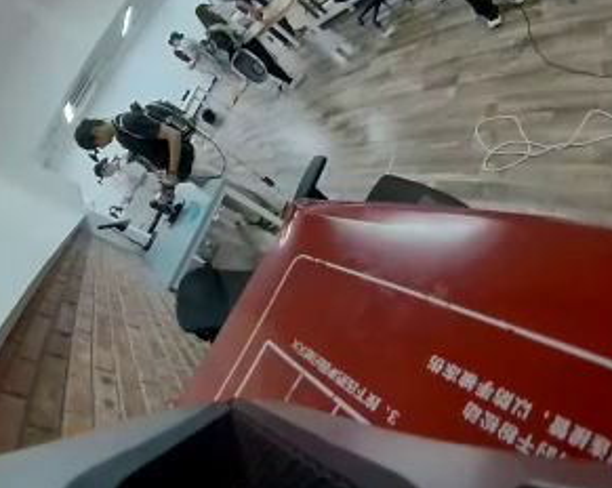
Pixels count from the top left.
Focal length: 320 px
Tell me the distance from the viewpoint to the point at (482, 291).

~96 mm

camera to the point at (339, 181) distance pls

~2192 mm

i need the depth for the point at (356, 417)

~103 mm

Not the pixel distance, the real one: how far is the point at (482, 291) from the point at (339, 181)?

~2149 mm

